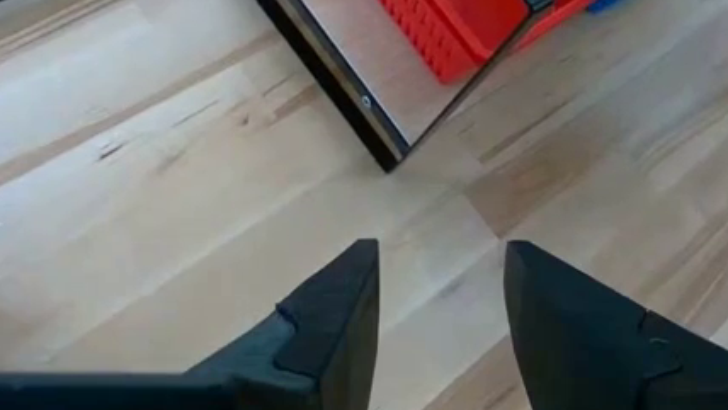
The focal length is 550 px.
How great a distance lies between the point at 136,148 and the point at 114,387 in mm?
299

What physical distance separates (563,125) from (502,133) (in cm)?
4.7

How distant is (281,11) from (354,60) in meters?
0.081

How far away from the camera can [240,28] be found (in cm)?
33.8

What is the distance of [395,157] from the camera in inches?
12.91

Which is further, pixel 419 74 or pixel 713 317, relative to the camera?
pixel 713 317

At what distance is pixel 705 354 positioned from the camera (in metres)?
0.062

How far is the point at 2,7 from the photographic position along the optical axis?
0.315 metres

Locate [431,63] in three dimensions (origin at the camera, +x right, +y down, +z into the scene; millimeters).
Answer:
(37, -77, 293)

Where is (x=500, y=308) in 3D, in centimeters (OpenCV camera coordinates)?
(8.2, 6.1, 32.7)

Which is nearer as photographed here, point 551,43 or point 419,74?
point 419,74

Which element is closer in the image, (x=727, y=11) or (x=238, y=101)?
(x=238, y=101)

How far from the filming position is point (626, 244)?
35.2 centimetres

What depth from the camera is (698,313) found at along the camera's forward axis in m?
0.349

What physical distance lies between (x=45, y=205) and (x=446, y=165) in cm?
22.3

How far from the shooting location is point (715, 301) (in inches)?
13.91

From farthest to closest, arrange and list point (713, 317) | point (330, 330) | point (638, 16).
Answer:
point (638, 16) → point (713, 317) → point (330, 330)

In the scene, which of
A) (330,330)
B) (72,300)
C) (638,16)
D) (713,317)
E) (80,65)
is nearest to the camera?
(330,330)

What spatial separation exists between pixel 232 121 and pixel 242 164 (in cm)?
2.7

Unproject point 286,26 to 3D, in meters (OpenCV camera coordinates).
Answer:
(-0.048, -0.112, 0.343)

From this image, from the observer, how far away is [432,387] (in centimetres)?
31.0

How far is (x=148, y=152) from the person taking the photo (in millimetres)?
312

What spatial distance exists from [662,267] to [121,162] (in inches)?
13.31
